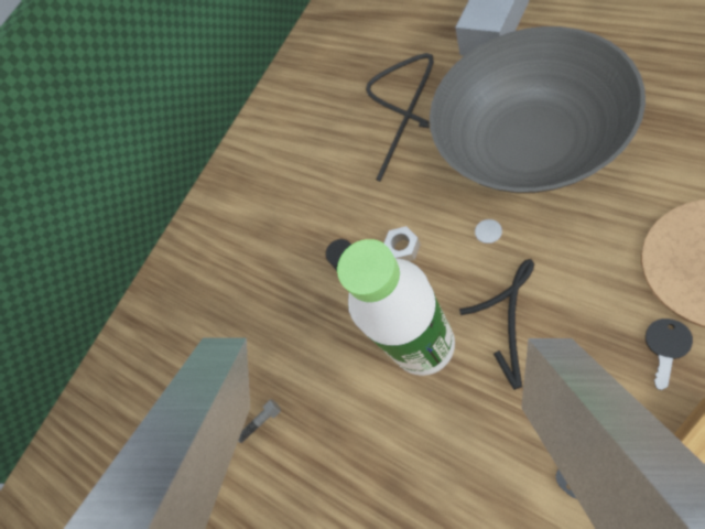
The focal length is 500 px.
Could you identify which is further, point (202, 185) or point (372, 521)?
point (202, 185)

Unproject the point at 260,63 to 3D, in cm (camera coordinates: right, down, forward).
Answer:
(-15.6, -34.2, 85.0)

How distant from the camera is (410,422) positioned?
0.37 metres

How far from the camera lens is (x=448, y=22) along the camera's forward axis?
510 mm

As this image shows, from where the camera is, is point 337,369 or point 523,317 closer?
point 523,317

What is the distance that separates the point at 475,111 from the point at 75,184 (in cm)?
50.9

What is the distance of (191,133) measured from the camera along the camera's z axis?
2.541ft

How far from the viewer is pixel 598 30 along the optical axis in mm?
451

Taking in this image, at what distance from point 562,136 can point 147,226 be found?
0.60 meters

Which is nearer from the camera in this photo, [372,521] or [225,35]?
[372,521]

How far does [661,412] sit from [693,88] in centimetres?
26.0

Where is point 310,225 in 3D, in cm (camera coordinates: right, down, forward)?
(-3.9, -3.6, 46.5)

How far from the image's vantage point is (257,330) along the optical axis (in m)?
0.44

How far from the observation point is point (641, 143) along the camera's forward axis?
397mm

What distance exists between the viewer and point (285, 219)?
0.48 m

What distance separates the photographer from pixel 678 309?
0.34m

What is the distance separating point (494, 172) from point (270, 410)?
26.6 cm
